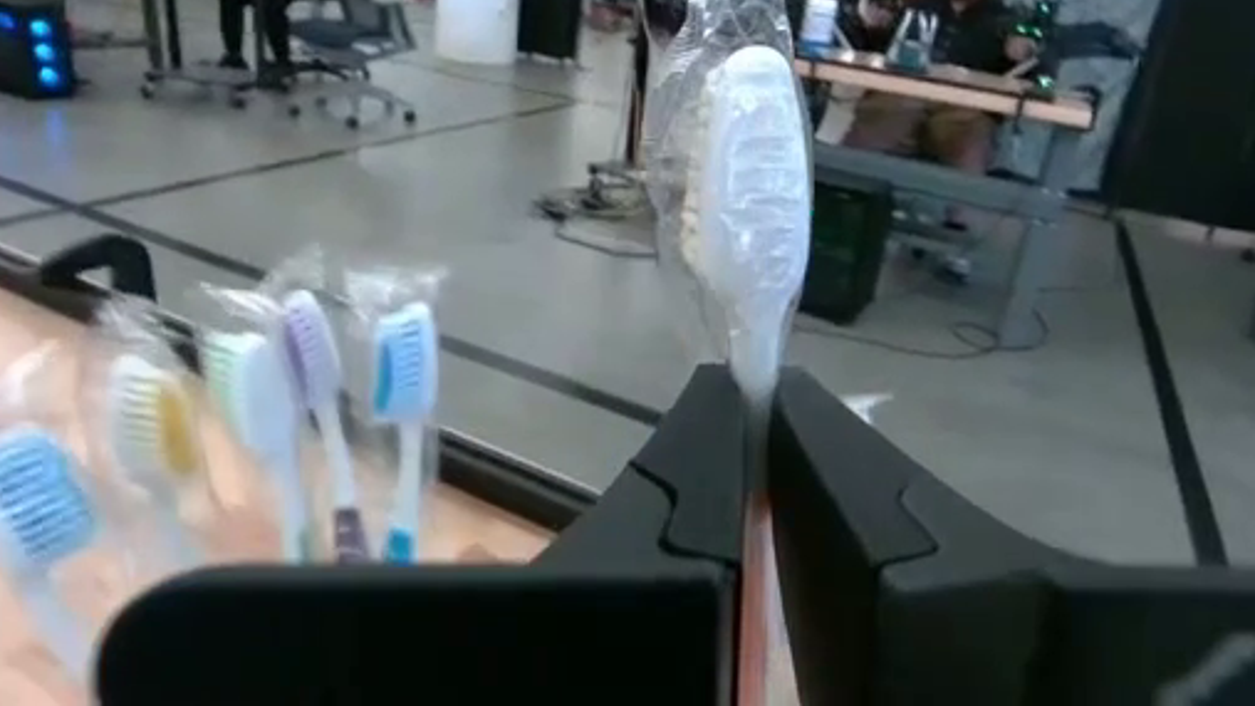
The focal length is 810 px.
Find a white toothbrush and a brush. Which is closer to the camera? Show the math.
White toothbrush: at (149, 419), depth ≈ 17.8 cm
Brush: at (305, 323), depth ≈ 19.8 cm
Comparison: 17.8 < 19.8
Closer: white toothbrush
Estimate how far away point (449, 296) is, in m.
2.694
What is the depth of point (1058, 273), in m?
3.692
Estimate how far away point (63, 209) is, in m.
2.863
